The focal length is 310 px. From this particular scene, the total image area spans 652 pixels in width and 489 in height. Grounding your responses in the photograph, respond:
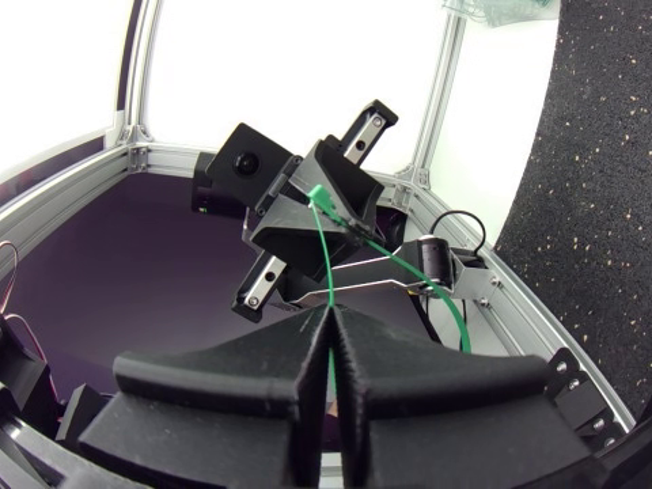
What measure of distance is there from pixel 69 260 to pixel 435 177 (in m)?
2.034

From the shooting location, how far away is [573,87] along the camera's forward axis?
0.277 metres

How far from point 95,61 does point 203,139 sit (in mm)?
351

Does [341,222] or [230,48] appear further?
[230,48]

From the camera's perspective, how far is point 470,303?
1.649 feet

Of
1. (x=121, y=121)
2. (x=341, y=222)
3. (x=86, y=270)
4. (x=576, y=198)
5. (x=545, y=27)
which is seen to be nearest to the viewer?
(x=341, y=222)

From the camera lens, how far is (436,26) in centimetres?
60.5

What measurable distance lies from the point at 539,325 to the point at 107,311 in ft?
5.738

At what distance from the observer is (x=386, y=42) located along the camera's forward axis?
62.8cm

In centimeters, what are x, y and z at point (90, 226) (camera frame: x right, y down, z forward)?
(-169.6, -10.7, 174.6)

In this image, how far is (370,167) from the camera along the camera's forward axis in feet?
2.568

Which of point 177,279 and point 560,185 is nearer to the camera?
point 560,185

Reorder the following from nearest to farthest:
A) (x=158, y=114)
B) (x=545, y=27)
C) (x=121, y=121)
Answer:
(x=545, y=27) < (x=121, y=121) < (x=158, y=114)

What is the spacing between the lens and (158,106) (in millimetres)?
651

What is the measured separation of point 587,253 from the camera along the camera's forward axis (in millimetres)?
270

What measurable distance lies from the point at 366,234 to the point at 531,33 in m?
0.551

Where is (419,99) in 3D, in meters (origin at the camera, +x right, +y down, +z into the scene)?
(0.236, -0.368, 0.701)

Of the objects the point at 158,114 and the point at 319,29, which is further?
the point at 158,114

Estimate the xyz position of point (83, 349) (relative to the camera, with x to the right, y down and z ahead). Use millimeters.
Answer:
(-1180, 529, 1095)

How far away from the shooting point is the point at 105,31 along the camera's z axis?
1.360 ft

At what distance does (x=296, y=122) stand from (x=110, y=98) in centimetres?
47.2

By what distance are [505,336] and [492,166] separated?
0.996ft

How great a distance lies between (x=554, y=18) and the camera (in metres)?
0.286
